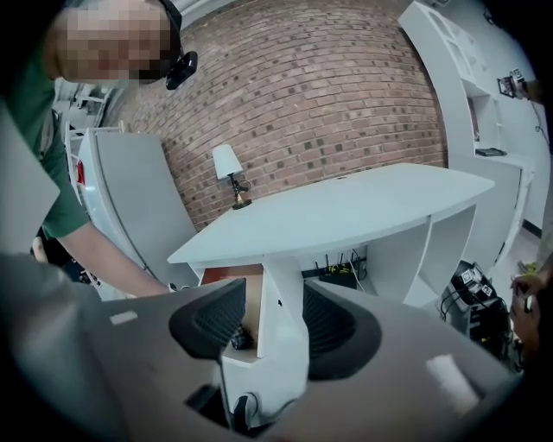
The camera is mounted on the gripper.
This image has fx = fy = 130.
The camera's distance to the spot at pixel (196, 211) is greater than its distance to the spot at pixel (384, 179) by 555 mm.
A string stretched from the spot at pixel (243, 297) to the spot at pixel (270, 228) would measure 263 mm.
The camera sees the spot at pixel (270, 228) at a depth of 363 mm.
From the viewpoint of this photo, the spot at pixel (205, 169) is 833 mm away.
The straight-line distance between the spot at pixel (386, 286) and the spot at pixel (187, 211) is 1465 mm.
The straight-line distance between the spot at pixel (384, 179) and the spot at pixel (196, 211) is 1211 mm.
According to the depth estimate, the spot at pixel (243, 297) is 103 mm from the camera.
